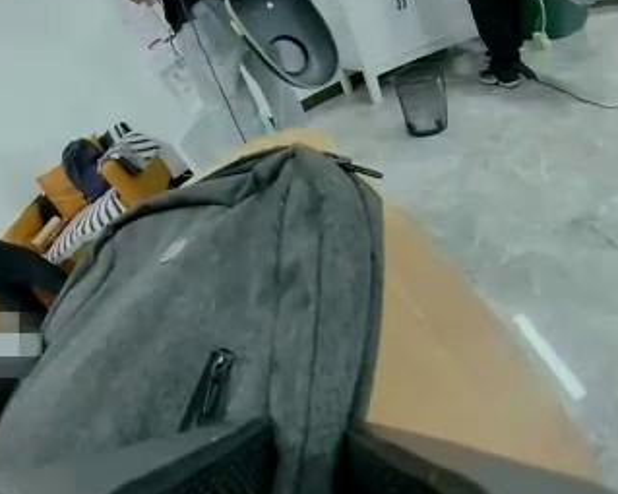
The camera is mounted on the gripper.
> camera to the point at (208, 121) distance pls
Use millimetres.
Approx. 1559 millimetres
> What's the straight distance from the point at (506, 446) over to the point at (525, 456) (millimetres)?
Approx. 15 millimetres
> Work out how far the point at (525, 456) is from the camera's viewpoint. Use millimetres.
Approx. 133 millimetres
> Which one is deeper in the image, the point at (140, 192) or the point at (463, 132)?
The point at (140, 192)
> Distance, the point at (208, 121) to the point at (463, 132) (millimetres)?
Approx. 1294 millimetres
